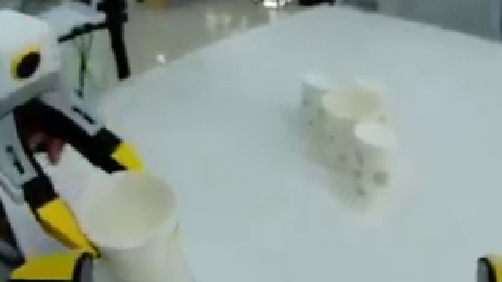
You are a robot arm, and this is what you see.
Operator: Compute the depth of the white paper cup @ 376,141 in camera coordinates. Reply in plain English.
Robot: From the lens, the white paper cup @ 376,141 is about 32.5 cm away.
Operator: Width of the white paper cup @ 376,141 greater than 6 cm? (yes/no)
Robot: no
